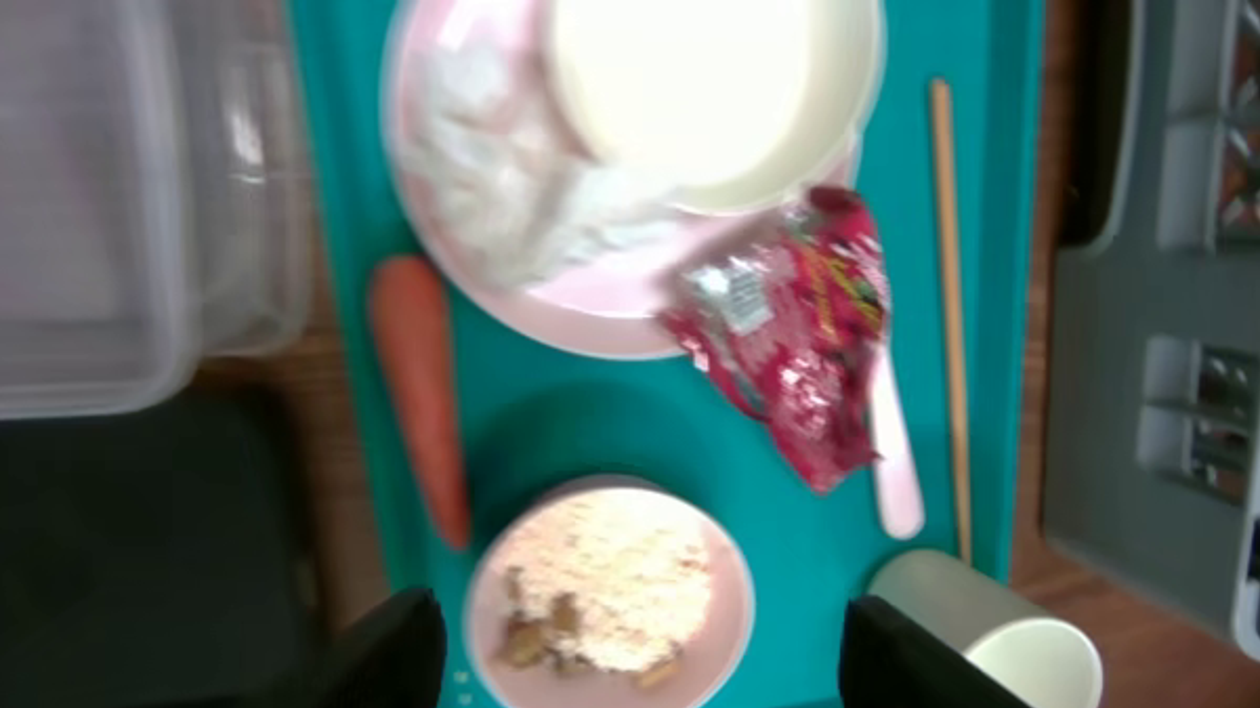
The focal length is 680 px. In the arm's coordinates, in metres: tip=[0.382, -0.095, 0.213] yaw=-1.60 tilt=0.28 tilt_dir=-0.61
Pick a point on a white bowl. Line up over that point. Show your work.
White bowl: pixel (715, 91)
Where the gripper would land: (566, 351)
Offset right in the picture ~ 0.064 m
Offset up in the picture ~ 0.110 m
Picture right, in the arm's axes = (cos(yaw), sin(yaw)) = (cos(-1.60), sin(-1.60)) = (-0.029, -1.000)
Picture up, in the arm's axes = (-sin(yaw), cos(yaw)) = (1.000, -0.029)
Move = offset right * picture right + offset up * picture up = 0.064 * (-0.029, -1.000) + 0.110 * (1.000, -0.029) = (0.108, -0.067) m
New position = tip + move = (0.382, -0.095) + (0.108, -0.067) = (0.490, -0.162) m
Length of the move = sqrt(0.108**2 + (-0.067)**2) = 0.127 m
Lined up to begin with (within 0.02 m)? 0.127 >= 0.02, so no
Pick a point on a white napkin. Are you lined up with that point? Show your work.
White napkin: pixel (542, 209)
Where the gripper would land: (566, 351)
Offset right in the picture ~ -0.010 m
Offset up in the picture ~ 0.061 m
Picture right, in the arm's axes = (cos(yaw), sin(yaw)) = (cos(-1.60), sin(-1.60)) = (-0.029, -1.000)
Picture up, in the arm's axes = (-sin(yaw), cos(yaw)) = (1.000, -0.029)
Move = offset right * picture right + offset up * picture up = -0.010 * (-0.029, -1.000) + 0.061 * (1.000, -0.029) = (0.061, 0.008) m
New position = tip + move = (0.382, -0.095) + (0.061, 0.008) = (0.443, -0.087) m
Length of the move = sqrt(0.061**2 + 0.008**2) = 0.062 m
Lined up (within 0.02 m)? 0.062 >= 0.02, so no
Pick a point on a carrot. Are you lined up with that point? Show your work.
Carrot: pixel (406, 303)
Where the gripper would land: (566, 351)
Offset right in the picture ~ -0.064 m
Offset up in the picture ~ 0.025 m
Picture right, in the arm's axes = (cos(yaw), sin(yaw)) = (cos(-1.60), sin(-1.60)) = (-0.029, -1.000)
Picture up, in the arm's axes = (-sin(yaw), cos(yaw)) = (1.000, -0.029)
Move = offset right * picture right + offset up * picture up = -0.064 * (-0.029, -1.000) + 0.025 * (1.000, -0.029) = (0.027, 0.063) m
New position = tip + move = (0.382, -0.095) + (0.027, 0.063) = (0.409, -0.032) m
Length of the move = sqrt(0.027**2 + 0.063**2) = 0.069 m
Lined up (within 0.02 m)? 0.069 >= 0.02, so no
